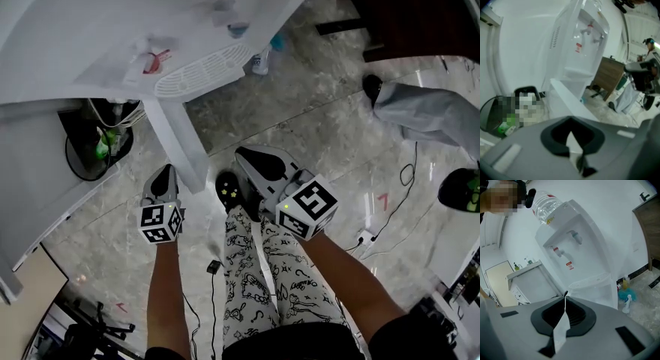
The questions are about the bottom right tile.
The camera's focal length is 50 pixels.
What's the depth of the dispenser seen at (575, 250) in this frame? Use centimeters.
25.4 centimeters
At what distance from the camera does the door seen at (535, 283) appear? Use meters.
0.599 meters
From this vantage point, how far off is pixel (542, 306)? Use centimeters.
6.2 centimeters
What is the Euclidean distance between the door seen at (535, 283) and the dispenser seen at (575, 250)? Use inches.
25.7 inches
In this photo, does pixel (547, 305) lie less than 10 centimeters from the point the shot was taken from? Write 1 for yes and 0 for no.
1
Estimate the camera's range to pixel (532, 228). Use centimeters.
56.3 centimeters
